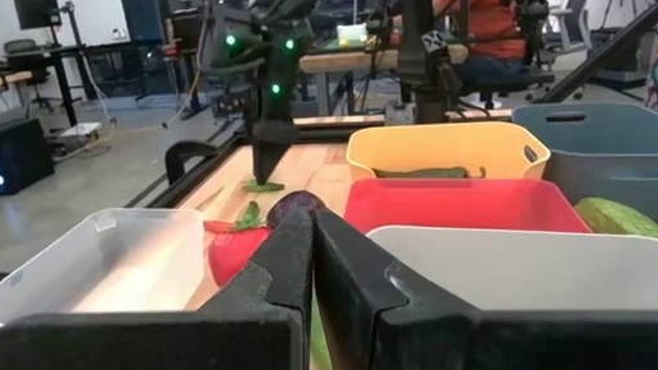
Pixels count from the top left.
Prompt: Gripper needs to go left or right to reach the white bin seen at [510, 269]?
Response: right

Prompt: How far do the fingertips need to slide left or right to match up with the red tomato seen at [232, 248], in cm? A rough figure will do. Positive means right.
Response: -4

Prompt: I want to point straight at the red tomato seen at [232, 248]. In my camera view, up or down?
Response: down

Prompt: Please estimate how far the white bin seen at [510, 269] lies ahead of the gripper tips along its pointing axis. [cm] A rough figure will do.
Response: 15

Prompt: With 30 centimetres more along my pointing direction, would I still be short of the red tomato seen at [232, 248]? Reply YES or NO.
Response: NO

